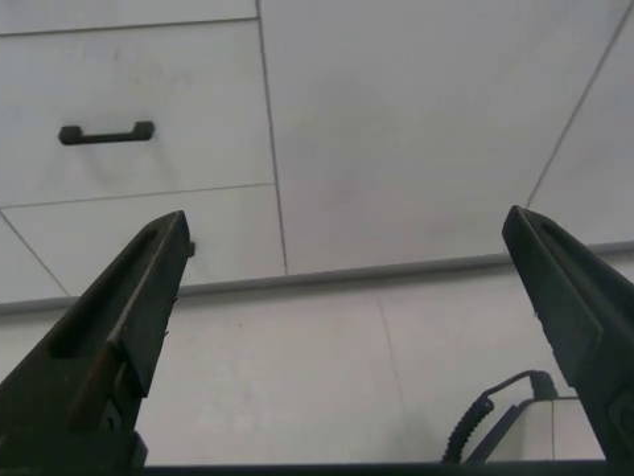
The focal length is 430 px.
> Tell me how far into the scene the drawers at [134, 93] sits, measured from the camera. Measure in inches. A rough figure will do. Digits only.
17
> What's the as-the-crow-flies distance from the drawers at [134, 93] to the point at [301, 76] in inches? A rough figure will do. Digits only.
7
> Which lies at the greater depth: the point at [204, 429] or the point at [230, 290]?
point at [230, 290]
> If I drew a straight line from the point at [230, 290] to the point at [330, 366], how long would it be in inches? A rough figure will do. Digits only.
9
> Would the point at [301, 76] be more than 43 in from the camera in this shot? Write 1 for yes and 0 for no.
0
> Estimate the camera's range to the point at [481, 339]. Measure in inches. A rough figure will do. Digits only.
30
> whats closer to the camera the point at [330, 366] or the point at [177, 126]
point at [177, 126]
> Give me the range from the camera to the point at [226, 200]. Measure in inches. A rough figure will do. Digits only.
22
